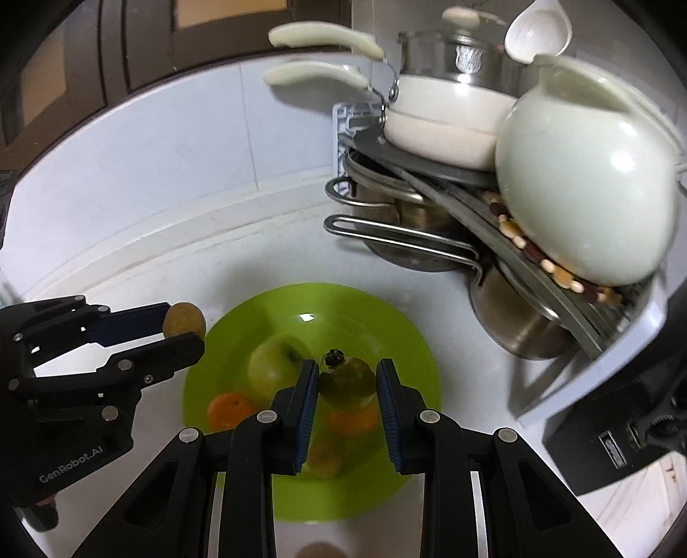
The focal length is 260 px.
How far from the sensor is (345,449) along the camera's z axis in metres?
0.17

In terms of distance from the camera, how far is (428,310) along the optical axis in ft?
0.91

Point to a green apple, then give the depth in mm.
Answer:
[275,368], 180 mm

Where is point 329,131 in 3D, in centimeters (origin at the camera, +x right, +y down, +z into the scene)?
(-2.7, -24.3, 34.1)

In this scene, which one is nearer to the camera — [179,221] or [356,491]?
[356,491]

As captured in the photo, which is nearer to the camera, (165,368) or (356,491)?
(165,368)

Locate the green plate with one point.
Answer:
(387, 326)

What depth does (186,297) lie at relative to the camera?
11.27 inches

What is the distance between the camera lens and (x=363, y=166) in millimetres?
254

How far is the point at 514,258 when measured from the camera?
14.8 centimetres

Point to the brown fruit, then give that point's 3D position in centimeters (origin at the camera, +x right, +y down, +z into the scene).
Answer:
(185,320), at (-8.7, 1.4, 12.3)

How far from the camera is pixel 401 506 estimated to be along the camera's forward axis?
0.15 meters

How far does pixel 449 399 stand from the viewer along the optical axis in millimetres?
209

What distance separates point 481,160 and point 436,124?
54 millimetres

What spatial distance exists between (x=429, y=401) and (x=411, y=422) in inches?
5.14

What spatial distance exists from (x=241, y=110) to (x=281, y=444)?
0.37m

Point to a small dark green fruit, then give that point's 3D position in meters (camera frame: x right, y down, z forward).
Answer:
(348, 382), at (0.000, 0.039, 0.114)

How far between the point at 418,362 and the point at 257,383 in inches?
5.21

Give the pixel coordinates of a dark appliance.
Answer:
(622,429)

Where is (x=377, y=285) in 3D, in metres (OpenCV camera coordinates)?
(0.034, -0.011, 0.301)

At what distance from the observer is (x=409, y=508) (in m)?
0.15

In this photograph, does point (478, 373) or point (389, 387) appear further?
point (478, 373)
